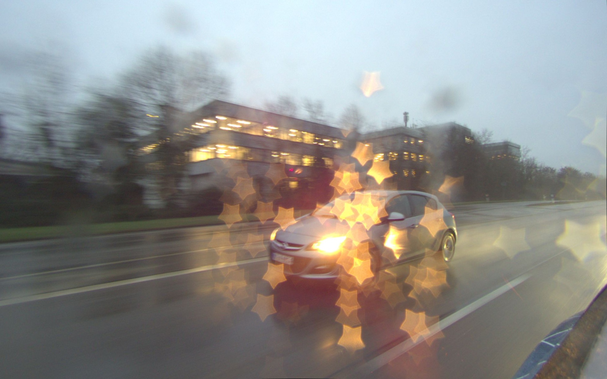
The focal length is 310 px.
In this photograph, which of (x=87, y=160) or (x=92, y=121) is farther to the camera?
(x=87, y=160)

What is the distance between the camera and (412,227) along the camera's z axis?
18.0 feet

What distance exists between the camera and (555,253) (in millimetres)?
7379

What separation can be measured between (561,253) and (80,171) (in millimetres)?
21004

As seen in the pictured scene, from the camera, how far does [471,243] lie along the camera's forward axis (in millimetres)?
7694

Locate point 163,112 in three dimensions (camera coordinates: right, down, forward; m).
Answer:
(-7.70, -4.01, 17.76)

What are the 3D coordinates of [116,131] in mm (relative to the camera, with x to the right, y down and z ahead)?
(-9430, -2694, 16180)

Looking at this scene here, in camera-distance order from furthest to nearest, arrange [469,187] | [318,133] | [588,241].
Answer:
[469,187]
[318,133]
[588,241]

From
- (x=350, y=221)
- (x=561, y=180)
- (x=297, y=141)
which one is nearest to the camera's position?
(x=350, y=221)

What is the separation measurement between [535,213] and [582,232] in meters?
8.39

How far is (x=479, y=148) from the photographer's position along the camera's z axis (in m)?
46.6

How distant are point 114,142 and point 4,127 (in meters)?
4.55

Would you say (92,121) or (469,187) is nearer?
(92,121)

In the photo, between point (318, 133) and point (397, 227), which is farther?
point (318, 133)

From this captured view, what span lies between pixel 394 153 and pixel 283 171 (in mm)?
12266

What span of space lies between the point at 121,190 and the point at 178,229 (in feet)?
27.5

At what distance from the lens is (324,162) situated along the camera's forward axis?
1269 inches

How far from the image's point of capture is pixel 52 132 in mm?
17205

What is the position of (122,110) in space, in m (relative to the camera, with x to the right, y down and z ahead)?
(-9.00, -3.69, 15.96)

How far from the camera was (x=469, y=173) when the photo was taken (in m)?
45.2

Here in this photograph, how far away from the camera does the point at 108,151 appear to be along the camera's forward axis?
17341 millimetres

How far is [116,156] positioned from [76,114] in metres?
4.72

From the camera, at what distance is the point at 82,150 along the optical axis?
53.0 feet
